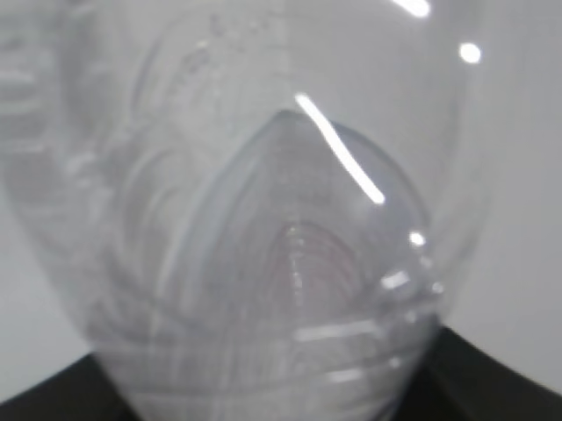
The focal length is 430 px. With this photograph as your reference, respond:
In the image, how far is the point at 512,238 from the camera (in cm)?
30.8

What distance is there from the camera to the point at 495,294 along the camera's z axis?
297 mm

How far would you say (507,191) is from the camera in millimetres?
318

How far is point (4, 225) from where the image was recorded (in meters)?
0.273

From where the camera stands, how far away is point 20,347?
27.0 centimetres

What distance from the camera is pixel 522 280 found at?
30.1 cm

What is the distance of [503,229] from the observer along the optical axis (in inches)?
12.14

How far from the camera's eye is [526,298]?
300mm

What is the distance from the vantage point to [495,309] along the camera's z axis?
0.967 feet
